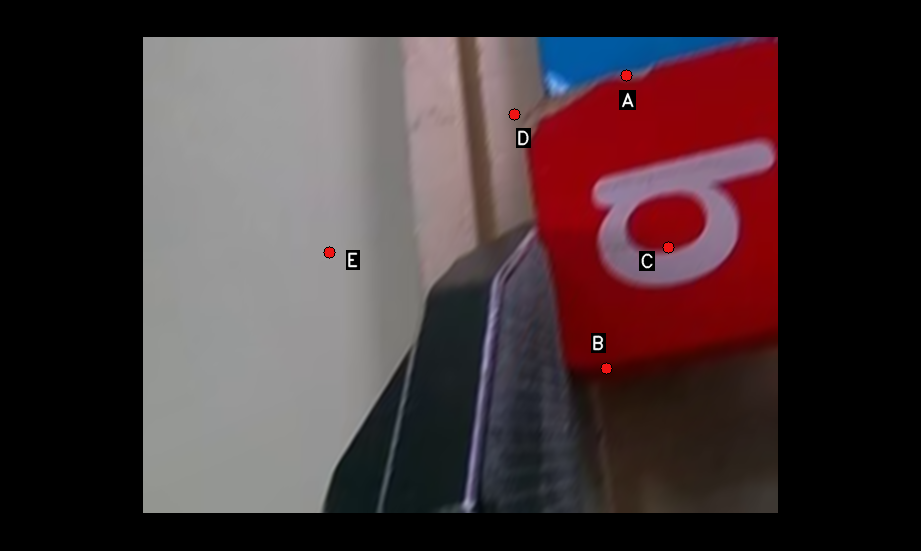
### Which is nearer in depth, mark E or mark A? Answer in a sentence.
Mark A is the nearer one.

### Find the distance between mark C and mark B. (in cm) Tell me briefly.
roughly 1.3 centimeters

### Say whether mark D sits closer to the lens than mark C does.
no

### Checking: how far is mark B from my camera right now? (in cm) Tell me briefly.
Close to 9.1 centimeters.

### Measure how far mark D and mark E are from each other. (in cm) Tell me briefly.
About 2.9 centimeters apart.

